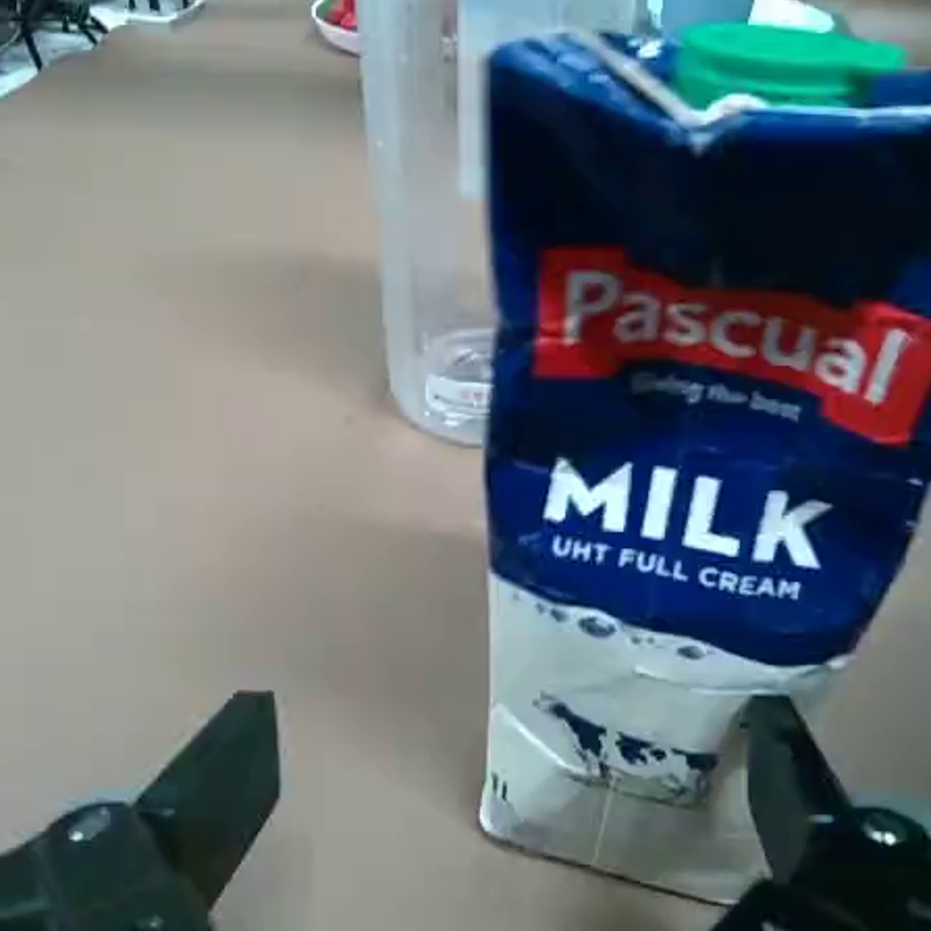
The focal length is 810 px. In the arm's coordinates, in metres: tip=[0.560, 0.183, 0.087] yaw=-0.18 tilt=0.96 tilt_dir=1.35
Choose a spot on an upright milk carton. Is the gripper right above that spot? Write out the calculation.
Upright milk carton: pixel (703, 451)
Where the gripper would land: (515, 819)
Gap right in the picture ≈ 0.027 m
Gap up in the picture ≈ 0.008 m
Picture right, in the arm's axes = (cos(yaw), sin(yaw)) = (cos(-0.18), sin(-0.18)) = (0.984, -0.179)
Picture up, in the arm's axes = (-sin(yaw), cos(yaw)) = (0.179, 0.984)
Move = gap right × picture right + gap up × picture up = 0.027 × (0.984, -0.179) + 0.008 × (0.179, 0.984) = (0.028, 0.003) m
New position = tip + move = (0.560, 0.183) + (0.028, 0.003) = (0.588, 0.186) m
Distance to move = √(0.028² + 0.003²) = 0.028 m
Lined up (within 0.02 m)? 0.028 ≥ 0.02, so no
